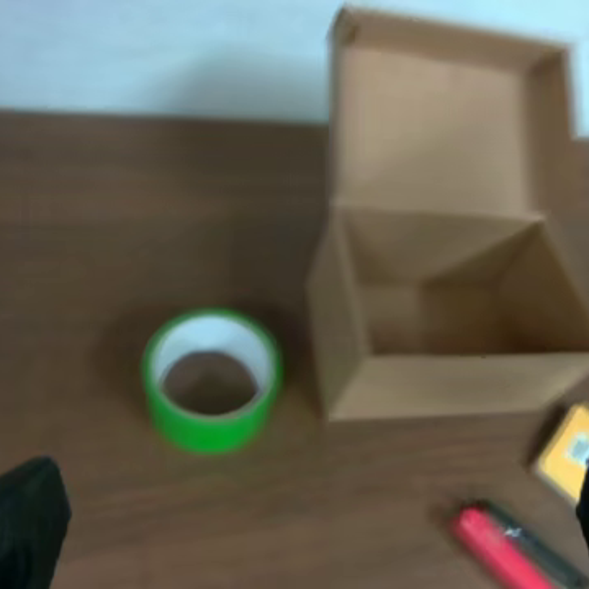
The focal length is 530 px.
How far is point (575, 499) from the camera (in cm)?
41.7
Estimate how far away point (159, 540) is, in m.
0.339
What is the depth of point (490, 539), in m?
0.365
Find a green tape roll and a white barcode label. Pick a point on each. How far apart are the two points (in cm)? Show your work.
Green tape roll: pixel (210, 329), depth: about 39.3 cm
White barcode label: pixel (578, 450), depth: about 42.8 cm
Gap across the image: about 30.7 cm
Depth gap = 42.8 - 39.3 = 3.5 cm
Distance = sqrt(gap across the image^2 + depth gap^2) = sqrt(30.7^2 + 3.5^2) = 30.9 cm
